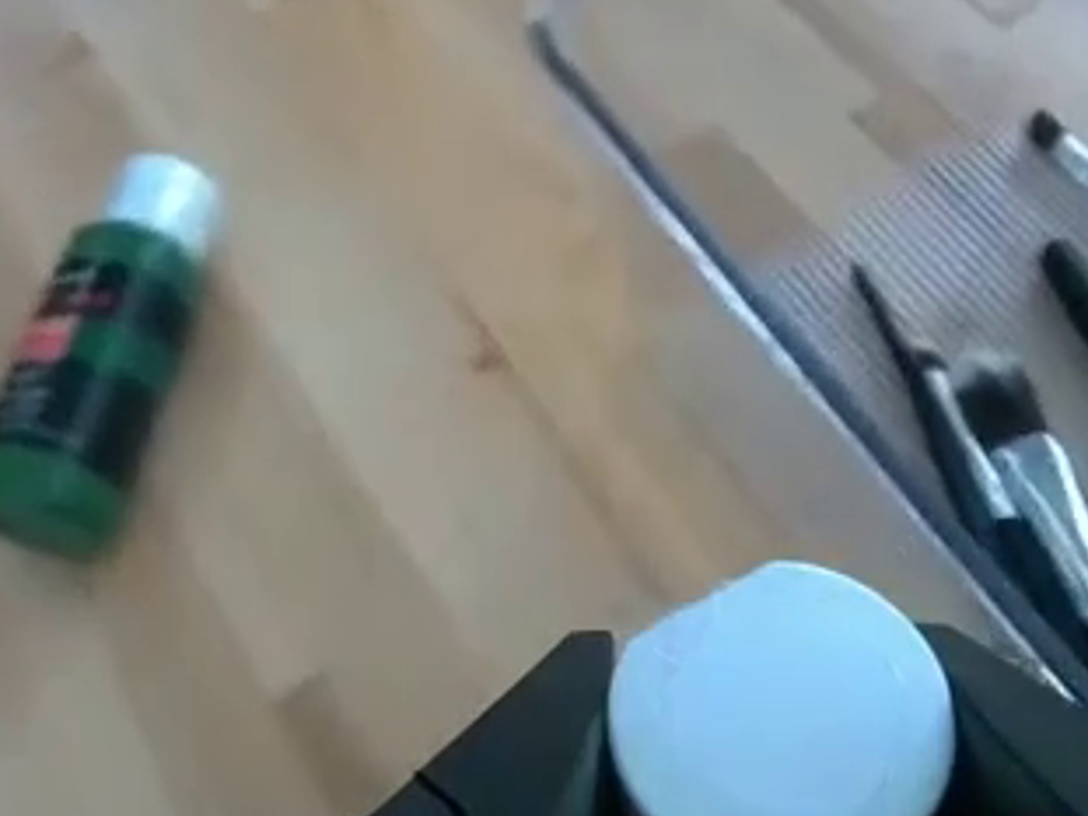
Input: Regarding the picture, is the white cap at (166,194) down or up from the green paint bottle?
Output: up
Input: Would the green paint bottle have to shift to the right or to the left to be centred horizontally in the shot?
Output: right
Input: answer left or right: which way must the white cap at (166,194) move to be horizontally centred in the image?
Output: right
